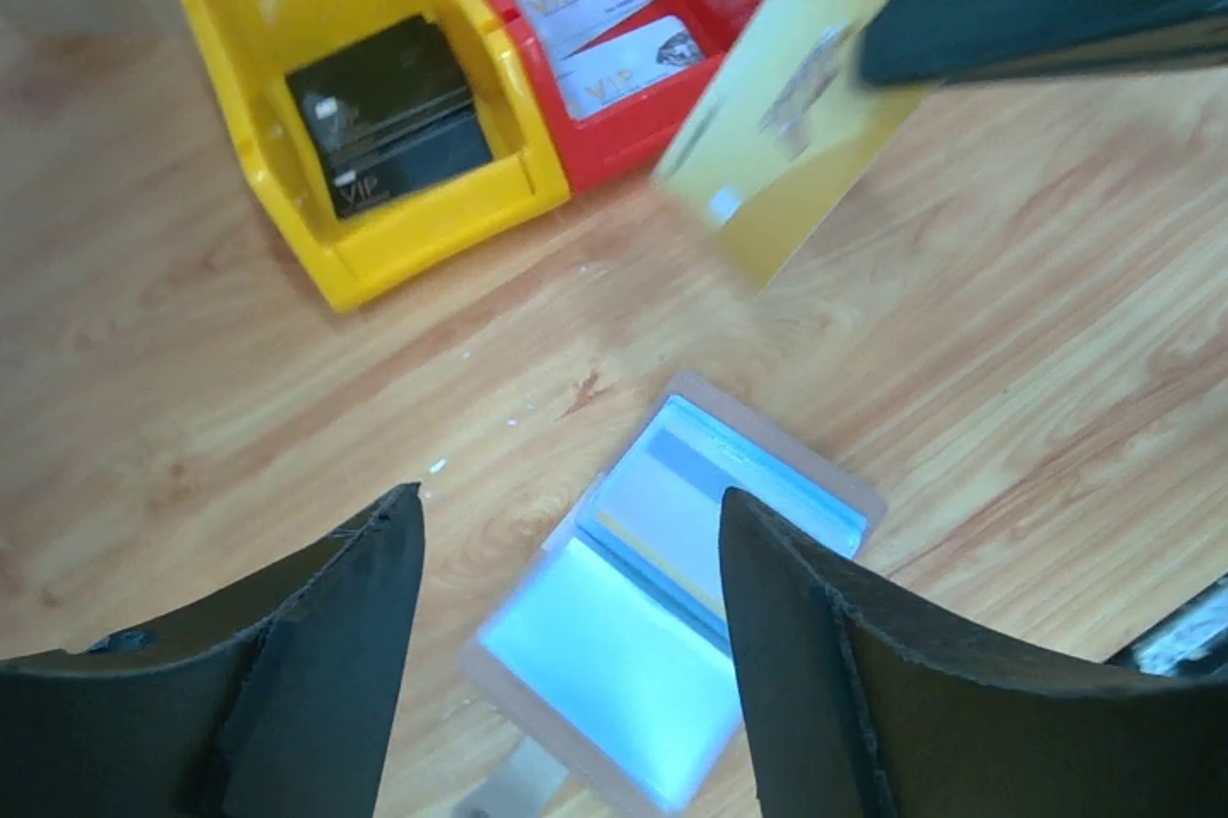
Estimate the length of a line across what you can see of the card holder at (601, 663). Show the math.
Real span ~ 15.8 cm
Edges: (555, 757), (777, 428)
Span in pixels = sqrt((777 - 555)**2 + (757 - 428)**2) = 397 px
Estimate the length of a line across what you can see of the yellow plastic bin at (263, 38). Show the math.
Real span ~ 12.1 cm
Edges: (241, 165), (519, 57)
Span in pixels = sqrt((519 - 241)**2 + (165 - 57)**2) = 298 px
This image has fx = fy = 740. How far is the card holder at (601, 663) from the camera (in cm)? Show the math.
Depth = focal length * real span / span in pixels = 740 * 15.8 / 397 = 29.5 cm
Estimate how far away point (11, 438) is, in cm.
35.7
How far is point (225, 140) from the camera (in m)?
0.402
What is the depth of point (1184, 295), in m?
0.316
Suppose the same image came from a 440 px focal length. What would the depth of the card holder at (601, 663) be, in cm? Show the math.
Depth = focal length * real span / span in pixels = 440 * 15.8 / 397 = 17.5 cm
